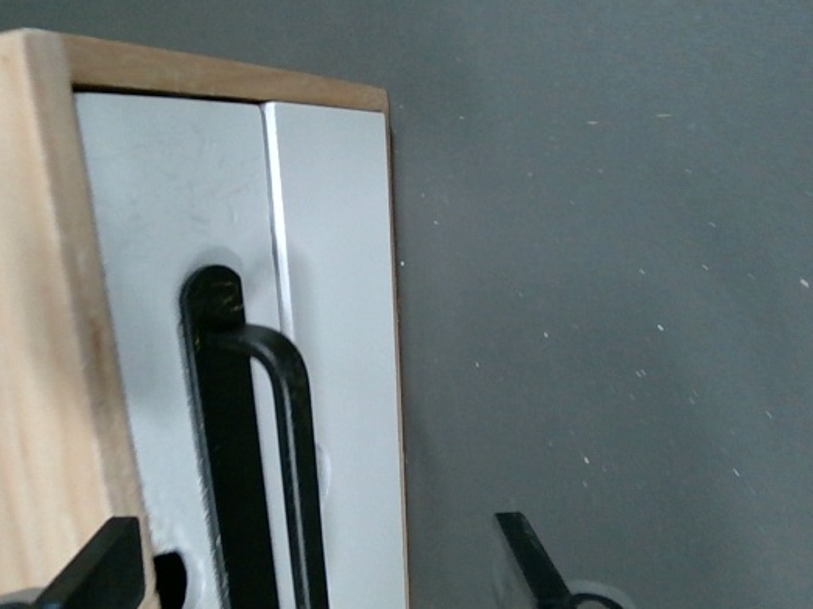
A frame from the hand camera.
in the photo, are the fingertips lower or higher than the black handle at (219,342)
The fingertips are lower in the photo.
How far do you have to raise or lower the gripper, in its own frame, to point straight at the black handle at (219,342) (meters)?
Go 0.054 meters up.
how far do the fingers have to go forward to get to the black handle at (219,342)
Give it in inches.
Close to 1.6 inches.
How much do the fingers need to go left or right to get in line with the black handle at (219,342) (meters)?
Looks like 0.036 meters to the left.
